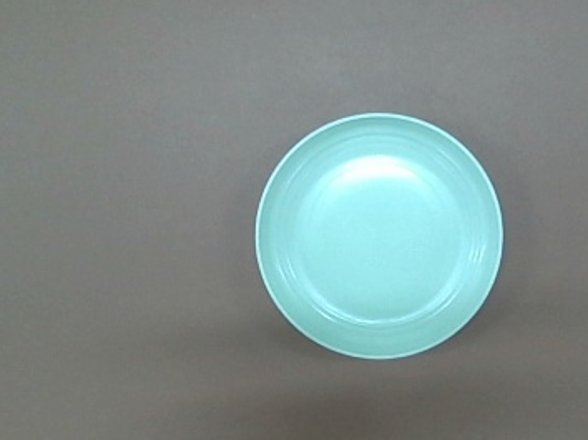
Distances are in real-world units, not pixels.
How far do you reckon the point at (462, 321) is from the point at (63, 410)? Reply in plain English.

The vector from the point at (462, 321) to the point at (63, 410) has a length of 35.7 cm.

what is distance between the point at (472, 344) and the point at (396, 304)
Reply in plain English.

Measured in 3D, the distance from the point at (472, 344) to the point at (396, 304) is 7.6 cm.

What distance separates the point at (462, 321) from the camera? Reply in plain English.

The distance from the camera to the point at (462, 321) is 50.7 cm.

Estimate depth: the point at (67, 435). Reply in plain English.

The picture puts the point at (67, 435) at a depth of 57.9 cm.

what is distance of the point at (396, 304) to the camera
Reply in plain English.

The picture puts the point at (396, 304) at a depth of 53.1 cm.

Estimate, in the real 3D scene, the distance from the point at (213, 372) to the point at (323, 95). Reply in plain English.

The distance of the point at (213, 372) from the point at (323, 95) is about 25.3 cm.

